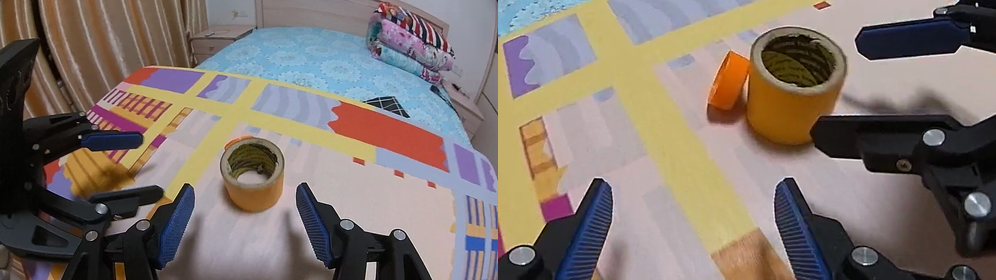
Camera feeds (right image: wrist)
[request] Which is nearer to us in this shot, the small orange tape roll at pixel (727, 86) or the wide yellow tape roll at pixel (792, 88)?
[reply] The wide yellow tape roll, I think.
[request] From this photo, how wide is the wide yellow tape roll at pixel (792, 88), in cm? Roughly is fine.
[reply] Probably around 4 cm.
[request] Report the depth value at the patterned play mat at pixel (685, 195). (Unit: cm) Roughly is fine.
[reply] Its depth is about 16 cm.
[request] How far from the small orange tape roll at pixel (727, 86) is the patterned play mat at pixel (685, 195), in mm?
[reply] Estimated: 57 mm.
